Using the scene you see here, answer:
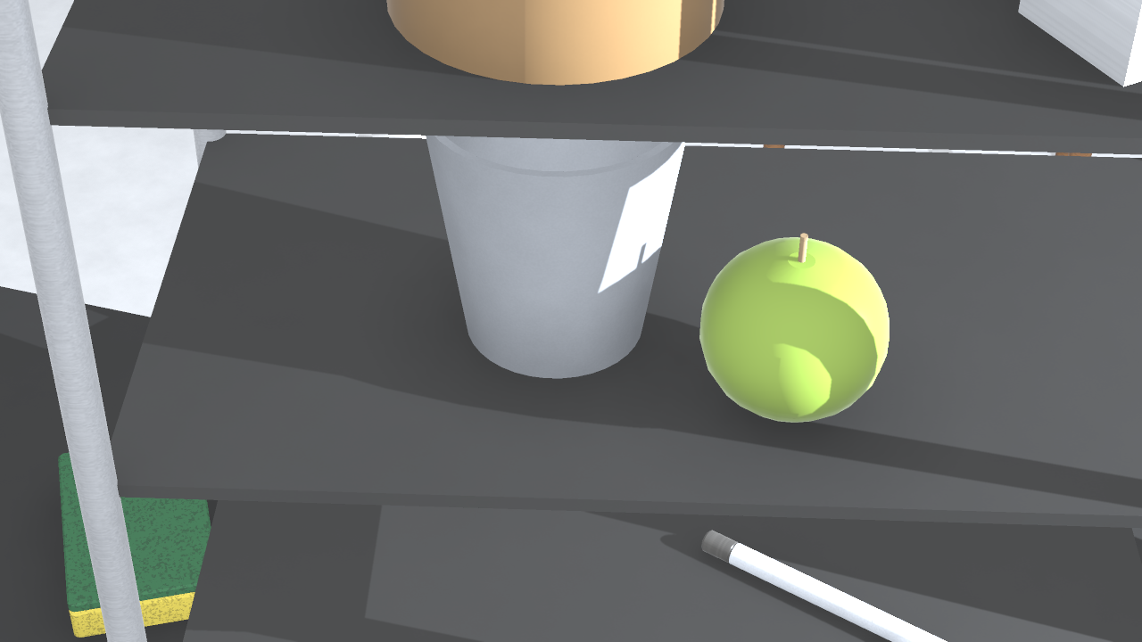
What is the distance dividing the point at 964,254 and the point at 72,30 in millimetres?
346

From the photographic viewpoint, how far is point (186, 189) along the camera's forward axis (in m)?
2.772

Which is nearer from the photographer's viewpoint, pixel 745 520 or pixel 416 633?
pixel 416 633

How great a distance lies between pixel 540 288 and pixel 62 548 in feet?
1.562

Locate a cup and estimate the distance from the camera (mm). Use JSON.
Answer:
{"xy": [554, 244], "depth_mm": 635}

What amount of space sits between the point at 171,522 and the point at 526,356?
15.50 inches

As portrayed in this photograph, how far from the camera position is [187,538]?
99.9 centimetres

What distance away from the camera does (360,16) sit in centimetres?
59.0

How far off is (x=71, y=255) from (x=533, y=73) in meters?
0.148

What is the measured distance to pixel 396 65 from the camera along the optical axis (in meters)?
0.568

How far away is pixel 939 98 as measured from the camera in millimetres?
557

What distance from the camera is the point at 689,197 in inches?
30.34

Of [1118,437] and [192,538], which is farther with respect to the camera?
[192,538]

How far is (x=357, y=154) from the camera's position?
31.16 inches

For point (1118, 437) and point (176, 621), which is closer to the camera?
point (1118, 437)

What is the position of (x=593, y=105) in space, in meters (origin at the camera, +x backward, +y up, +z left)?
(-0.552, 0.061, -0.006)

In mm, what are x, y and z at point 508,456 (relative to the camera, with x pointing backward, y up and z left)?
(-652, -45, 21)

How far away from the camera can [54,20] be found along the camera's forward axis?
3136 mm
